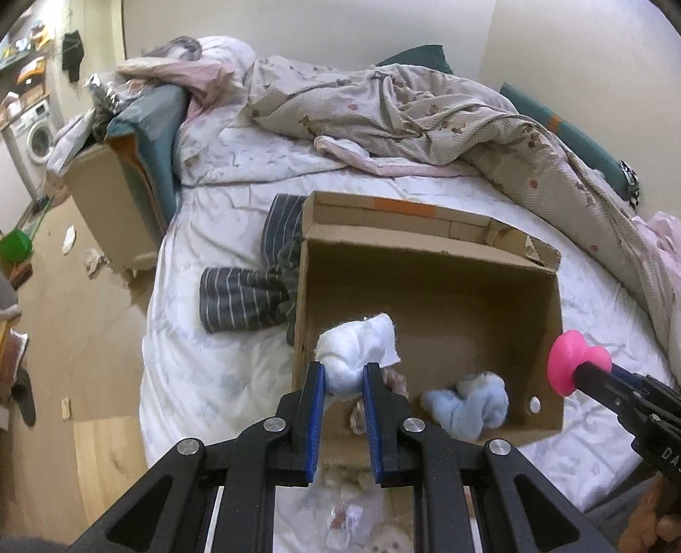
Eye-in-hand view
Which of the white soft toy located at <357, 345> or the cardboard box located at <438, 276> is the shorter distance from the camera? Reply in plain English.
The white soft toy.
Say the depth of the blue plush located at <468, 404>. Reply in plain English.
23.9 cm.
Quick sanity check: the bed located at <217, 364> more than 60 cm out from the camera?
no
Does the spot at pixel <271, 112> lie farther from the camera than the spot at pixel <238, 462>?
yes
